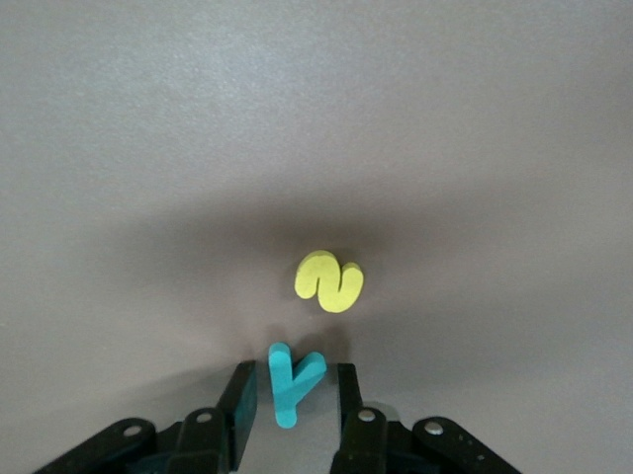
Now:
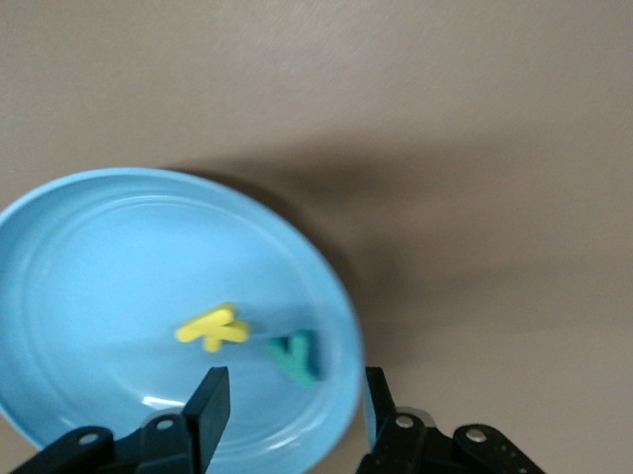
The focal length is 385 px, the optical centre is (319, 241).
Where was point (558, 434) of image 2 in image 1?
out of view
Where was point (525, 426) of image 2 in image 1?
out of view
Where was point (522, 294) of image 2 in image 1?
[61, 354]
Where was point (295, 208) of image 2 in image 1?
out of view
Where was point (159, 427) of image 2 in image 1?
on the gripper
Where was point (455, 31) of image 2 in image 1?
out of view
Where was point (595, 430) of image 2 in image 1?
out of view
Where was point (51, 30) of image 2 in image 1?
out of view
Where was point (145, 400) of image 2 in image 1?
out of view
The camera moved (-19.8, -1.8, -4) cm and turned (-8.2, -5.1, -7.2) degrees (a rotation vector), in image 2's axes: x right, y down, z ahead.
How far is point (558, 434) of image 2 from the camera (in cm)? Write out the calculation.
In image 1: out of view, so can't triangulate
Depth by eye ≈ 23.4 cm
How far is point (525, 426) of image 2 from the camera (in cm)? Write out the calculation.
In image 1: out of view, so can't triangulate
Depth by eye ≈ 23.2 cm
